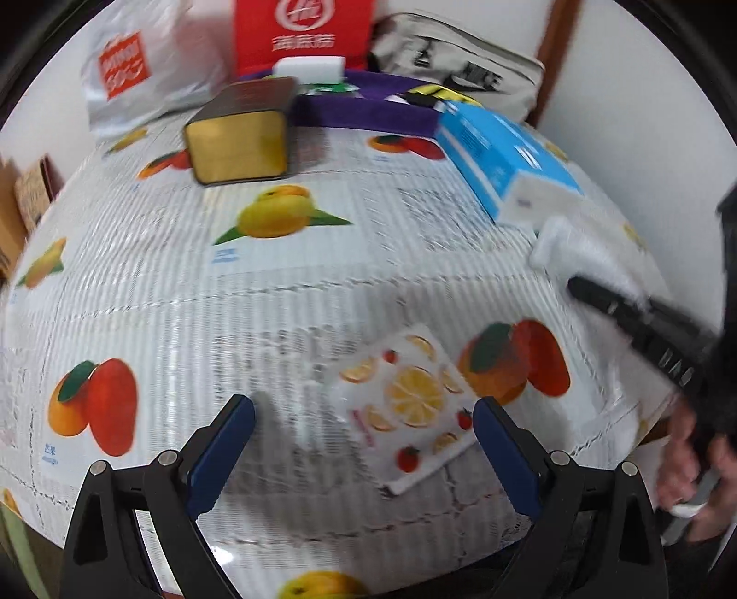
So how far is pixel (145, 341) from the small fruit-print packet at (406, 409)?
140 mm.
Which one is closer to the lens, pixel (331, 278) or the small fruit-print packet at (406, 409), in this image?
The small fruit-print packet at (406, 409).
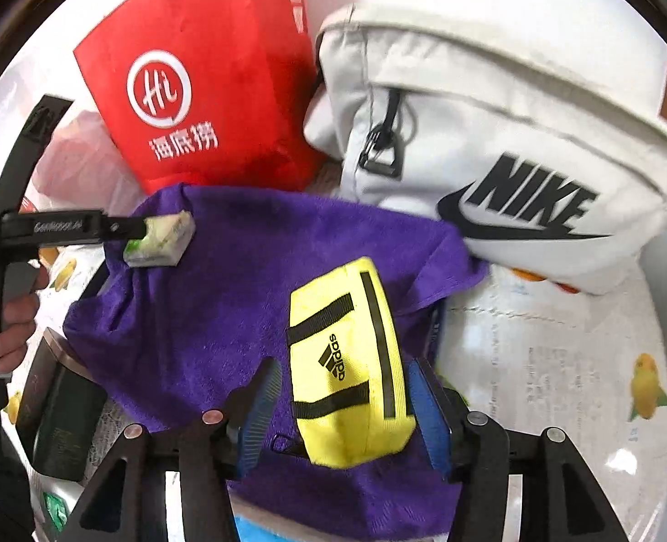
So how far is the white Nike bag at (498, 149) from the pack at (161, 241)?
280 mm.
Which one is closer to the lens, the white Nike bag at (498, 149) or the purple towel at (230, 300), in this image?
The white Nike bag.
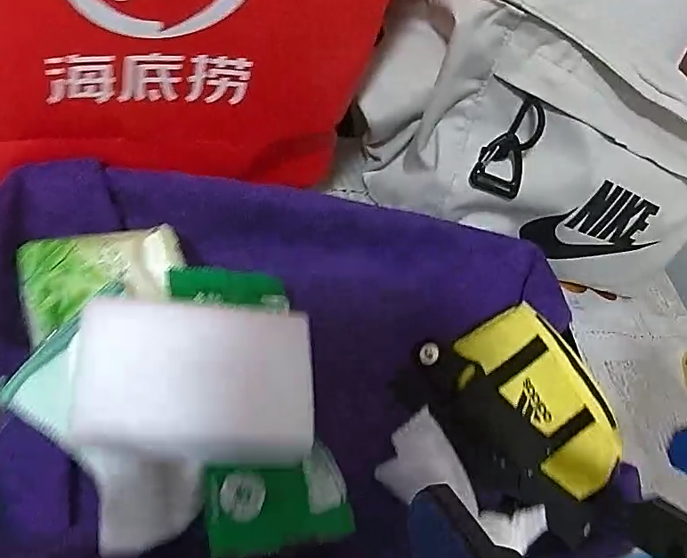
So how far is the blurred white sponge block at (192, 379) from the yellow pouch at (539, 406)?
197 mm.
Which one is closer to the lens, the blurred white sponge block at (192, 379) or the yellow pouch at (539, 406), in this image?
The blurred white sponge block.
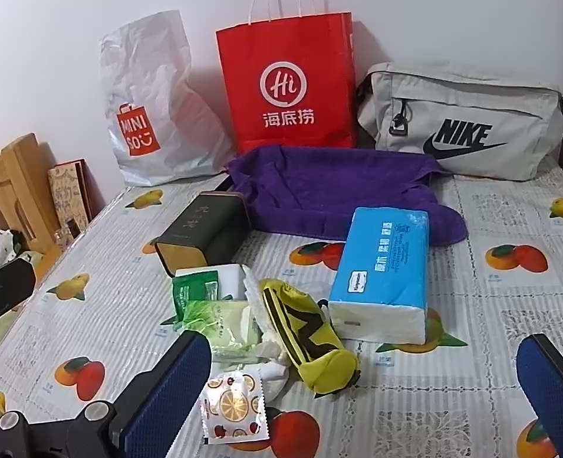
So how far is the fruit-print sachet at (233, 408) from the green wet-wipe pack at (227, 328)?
71 mm.
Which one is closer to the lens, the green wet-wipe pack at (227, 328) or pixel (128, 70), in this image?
The green wet-wipe pack at (227, 328).
